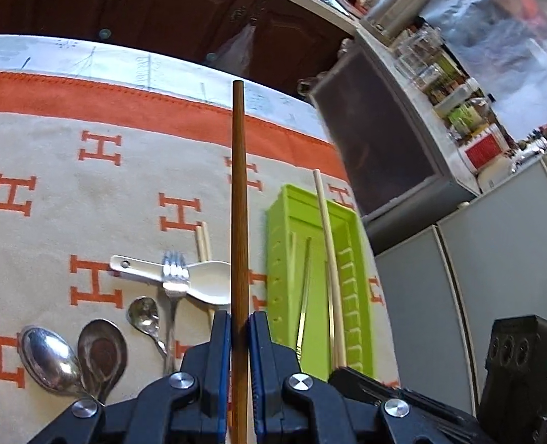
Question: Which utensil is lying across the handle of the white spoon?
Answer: A metal fork is lying across the handle of the white spoon.

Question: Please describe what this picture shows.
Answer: The picture shows a black gripper holding a brown wooden stick above a table with a patterned cloth, on which there are spoons, a fork, chopsticks and a green plastic tray.

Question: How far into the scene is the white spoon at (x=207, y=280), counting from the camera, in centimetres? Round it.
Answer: ~28cm

